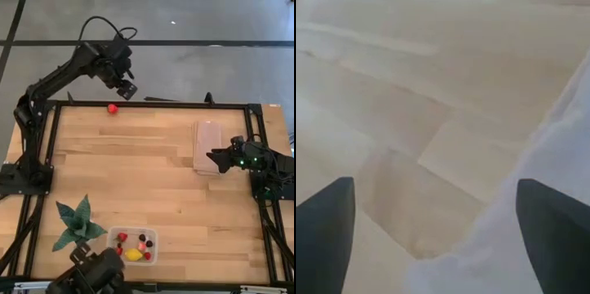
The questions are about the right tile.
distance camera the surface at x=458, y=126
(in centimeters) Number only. 24.7
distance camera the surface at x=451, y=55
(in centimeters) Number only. 29.1
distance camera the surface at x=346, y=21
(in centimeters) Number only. 43.6
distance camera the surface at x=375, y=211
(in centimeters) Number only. 24.9
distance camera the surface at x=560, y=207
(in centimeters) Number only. 8.6
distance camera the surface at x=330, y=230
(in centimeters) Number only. 7.8
